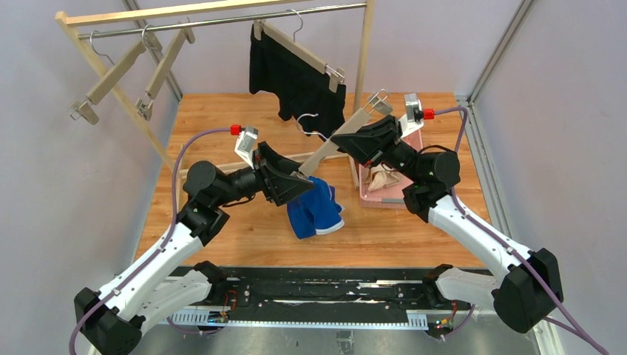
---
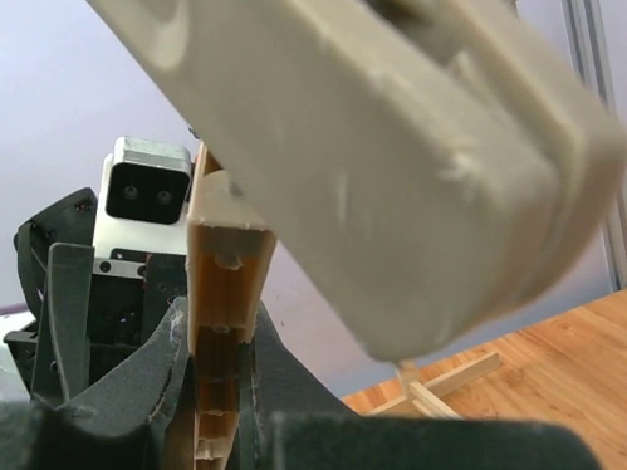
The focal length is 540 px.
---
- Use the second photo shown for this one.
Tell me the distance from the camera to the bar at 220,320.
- The camera's distance to the bar at 220,320 comes out to 10.5cm.
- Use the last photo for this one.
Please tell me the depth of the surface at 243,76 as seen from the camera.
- The surface at 243,76 is at a depth of 6.7cm.
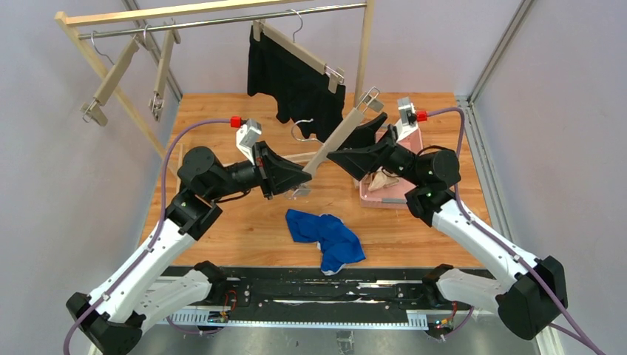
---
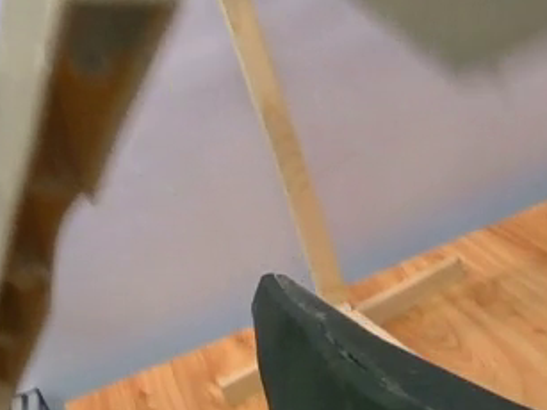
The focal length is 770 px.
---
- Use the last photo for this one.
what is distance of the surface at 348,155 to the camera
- Looking through the camera, the surface at 348,155 is about 85.2cm away.
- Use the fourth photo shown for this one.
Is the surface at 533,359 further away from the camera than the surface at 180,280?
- no
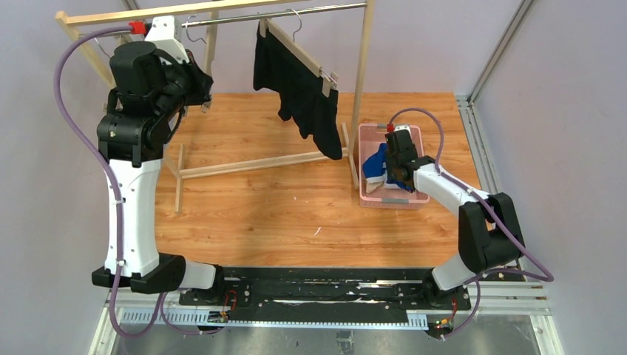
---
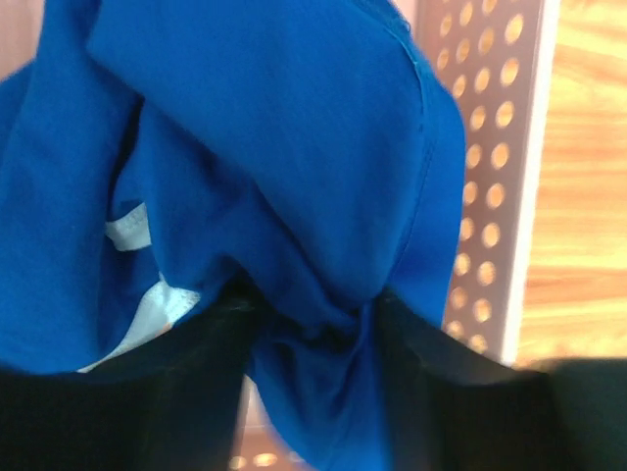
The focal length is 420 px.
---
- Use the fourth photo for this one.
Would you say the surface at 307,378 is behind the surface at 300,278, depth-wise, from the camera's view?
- no
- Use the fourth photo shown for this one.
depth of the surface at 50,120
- The surface at 50,120 lies at roughly 10.0cm from the camera.
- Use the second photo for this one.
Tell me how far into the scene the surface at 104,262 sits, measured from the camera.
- The surface at 104,262 is at a depth of 26.8cm.
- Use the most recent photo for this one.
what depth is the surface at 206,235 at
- The image puts the surface at 206,235 at a depth of 11.6cm.
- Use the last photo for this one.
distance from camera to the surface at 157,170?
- Along the camera's viewing axis, the surface at 157,170 is 11.0cm out.
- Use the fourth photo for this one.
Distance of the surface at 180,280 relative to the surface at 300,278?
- The 3D distance between the surface at 300,278 and the surface at 180,280 comes to 13.5cm.
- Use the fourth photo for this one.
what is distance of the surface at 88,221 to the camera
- The camera's distance to the surface at 88,221 comes out to 78.9cm.
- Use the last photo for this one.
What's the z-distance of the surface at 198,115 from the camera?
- The camera is separated from the surface at 198,115 by 10.4cm.
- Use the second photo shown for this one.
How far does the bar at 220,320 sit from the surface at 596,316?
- The distance of the surface at 596,316 from the bar at 220,320 is about 86.1cm.
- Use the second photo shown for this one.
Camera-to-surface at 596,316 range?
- The distance from the camera to the surface at 596,316 is 84.4cm.
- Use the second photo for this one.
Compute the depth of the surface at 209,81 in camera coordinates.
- Seen from the camera, the surface at 209,81 lies at a depth of 7.1cm.
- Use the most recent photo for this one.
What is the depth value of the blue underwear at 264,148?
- By my estimate, the blue underwear at 264,148 is 10.6cm from the camera.
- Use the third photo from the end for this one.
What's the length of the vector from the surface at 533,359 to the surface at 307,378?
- Going straight from the surface at 533,359 to the surface at 307,378 covers 62.8cm.
